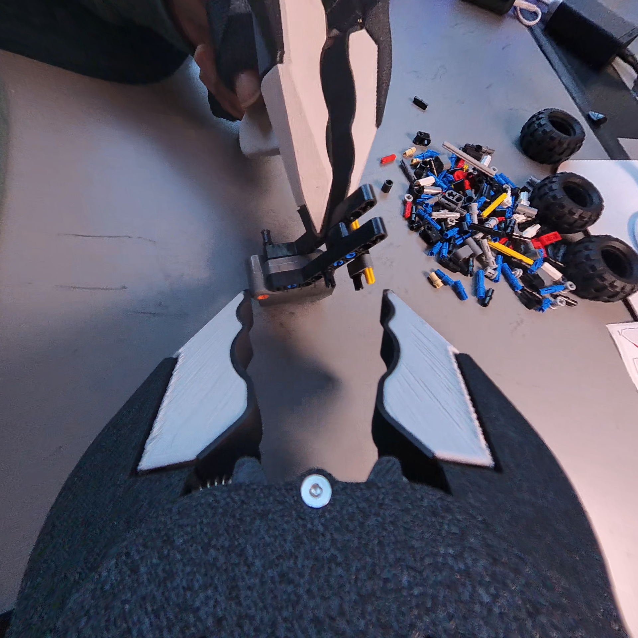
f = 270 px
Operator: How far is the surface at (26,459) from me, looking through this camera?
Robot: 12.9 cm, roughly.
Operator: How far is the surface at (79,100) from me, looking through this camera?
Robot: 20.6 cm, roughly.
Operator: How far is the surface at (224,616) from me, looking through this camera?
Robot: 3.8 cm, roughly.
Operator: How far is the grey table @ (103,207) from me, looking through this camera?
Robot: 18.0 cm, roughly.
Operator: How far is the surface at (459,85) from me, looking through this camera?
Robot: 29.7 cm, roughly.
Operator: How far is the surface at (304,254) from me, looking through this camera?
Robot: 14.6 cm, roughly.
